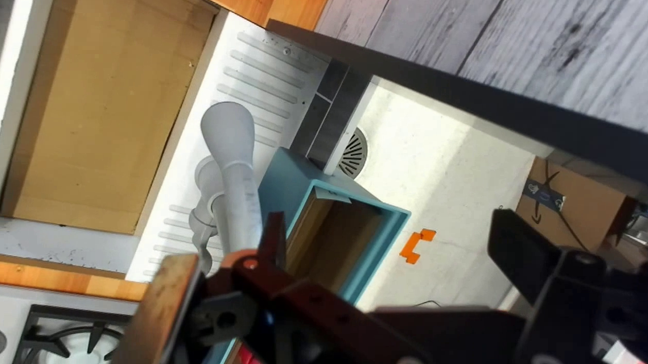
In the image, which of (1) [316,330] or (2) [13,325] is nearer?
(1) [316,330]

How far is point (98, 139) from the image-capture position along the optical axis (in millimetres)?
456

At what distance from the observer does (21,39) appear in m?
0.33

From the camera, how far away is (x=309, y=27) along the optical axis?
385 mm

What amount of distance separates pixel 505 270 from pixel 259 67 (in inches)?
12.53

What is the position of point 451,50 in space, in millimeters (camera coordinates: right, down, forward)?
(68, -70, 200)

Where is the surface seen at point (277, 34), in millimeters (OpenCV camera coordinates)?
(-42, -134, 342)

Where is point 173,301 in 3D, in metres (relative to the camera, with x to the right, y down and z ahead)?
(-0.037, 0.029, 0.093)

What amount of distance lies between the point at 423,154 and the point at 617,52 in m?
1.03

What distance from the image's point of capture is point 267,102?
1.341 feet

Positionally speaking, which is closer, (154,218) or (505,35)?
(505,35)

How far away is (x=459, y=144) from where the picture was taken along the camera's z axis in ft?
3.84

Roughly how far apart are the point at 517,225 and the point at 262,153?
32.9cm

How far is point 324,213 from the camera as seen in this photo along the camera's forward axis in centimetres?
37.7

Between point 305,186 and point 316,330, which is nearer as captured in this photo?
point 316,330

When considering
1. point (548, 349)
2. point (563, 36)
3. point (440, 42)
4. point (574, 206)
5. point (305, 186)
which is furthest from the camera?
point (574, 206)

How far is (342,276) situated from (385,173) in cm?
79.4

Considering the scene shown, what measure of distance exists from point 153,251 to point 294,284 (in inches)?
15.73

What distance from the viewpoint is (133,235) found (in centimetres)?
52.3

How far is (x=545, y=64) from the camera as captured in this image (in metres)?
0.15

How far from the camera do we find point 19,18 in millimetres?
320

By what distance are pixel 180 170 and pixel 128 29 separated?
0.557 ft

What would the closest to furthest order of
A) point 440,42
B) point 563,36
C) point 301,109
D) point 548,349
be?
point 548,349 → point 563,36 → point 440,42 → point 301,109
